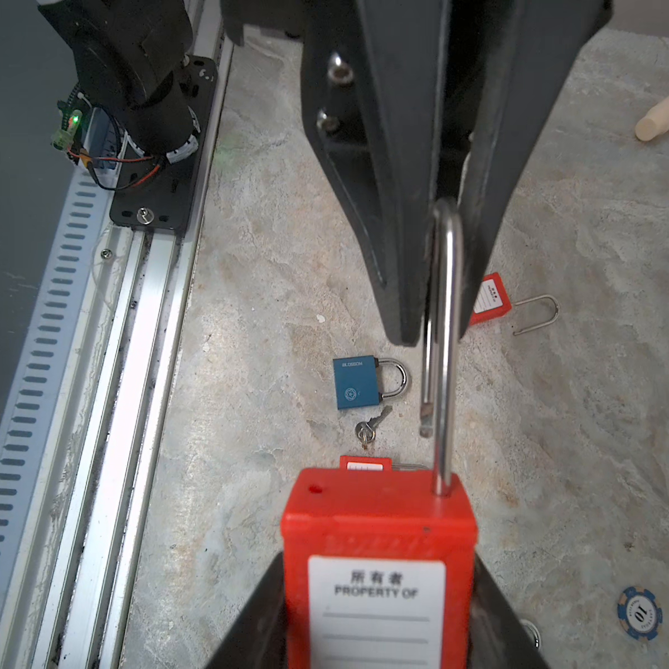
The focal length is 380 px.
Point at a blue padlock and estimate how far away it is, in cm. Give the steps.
Location: (353, 370)
Endpoints: (335, 384), (408, 376)
Apparent span = √((408 − 335)² + (384 − 376)²) = 73 px
Physical span ≈ 7.2 cm
Depth = focal length × physical span / apparent span = 380 × 7.2 / 73 = 37.5 cm
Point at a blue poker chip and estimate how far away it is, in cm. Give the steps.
Location: (639, 611)
Endpoints: (617, 613), (662, 613)
Apparent span = 662 − 617 = 45 px
Physical span ≈ 4.2 cm
Depth = focal length × physical span / apparent span = 380 × 4.2 / 45 = 35.5 cm
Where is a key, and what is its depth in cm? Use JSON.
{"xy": [368, 428], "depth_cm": 35.0}
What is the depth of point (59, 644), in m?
0.300
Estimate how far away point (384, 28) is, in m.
0.066
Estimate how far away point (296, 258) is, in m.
0.384
